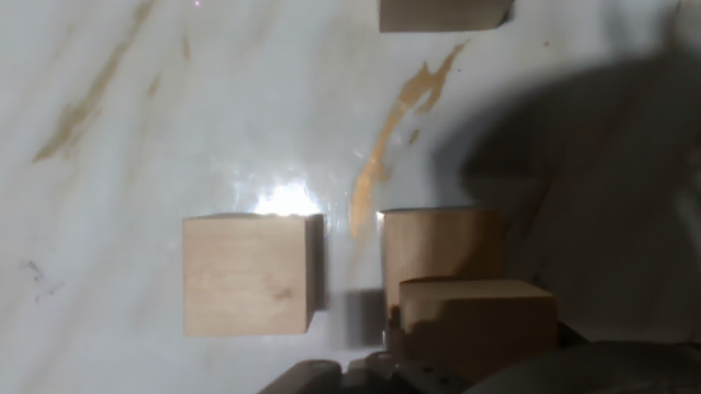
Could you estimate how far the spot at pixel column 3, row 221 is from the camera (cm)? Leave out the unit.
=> 29
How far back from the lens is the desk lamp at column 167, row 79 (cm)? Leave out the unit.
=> Desk lamp not visible.
